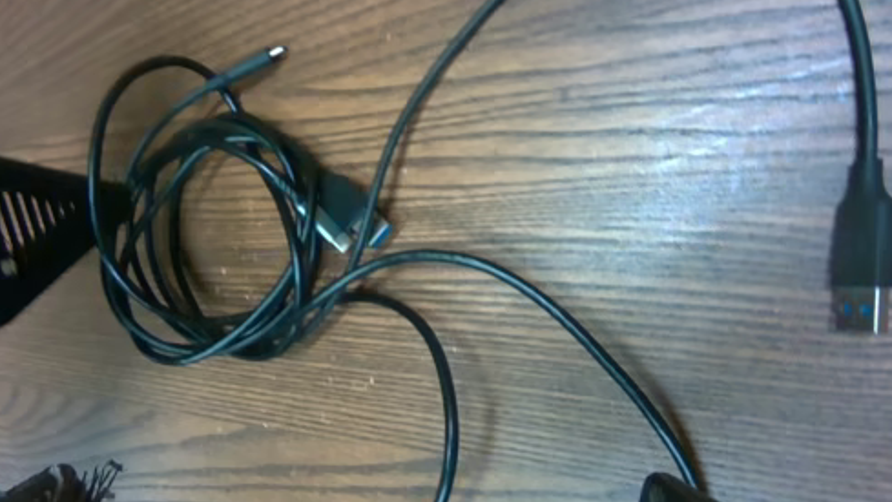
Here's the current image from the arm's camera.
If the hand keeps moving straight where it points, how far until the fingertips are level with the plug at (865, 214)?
~92 mm
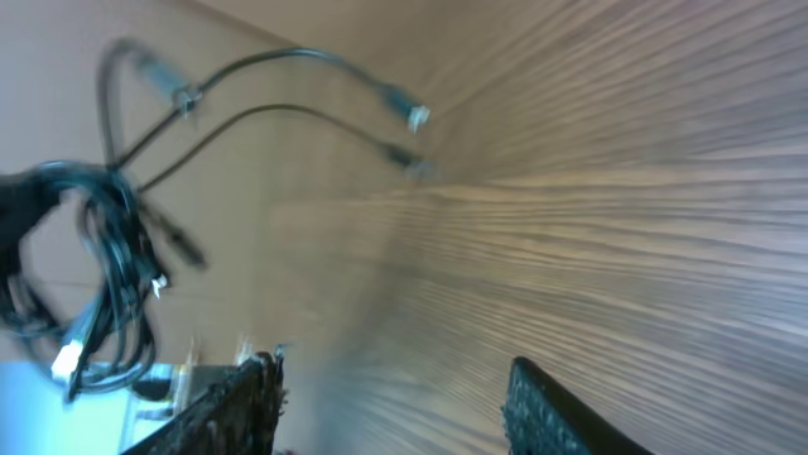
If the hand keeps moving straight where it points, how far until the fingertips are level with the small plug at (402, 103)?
~402 mm
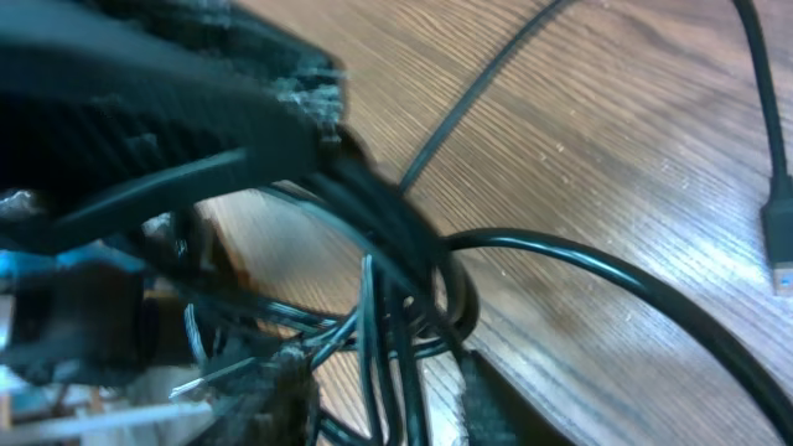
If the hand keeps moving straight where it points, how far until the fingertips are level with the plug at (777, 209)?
~84 mm
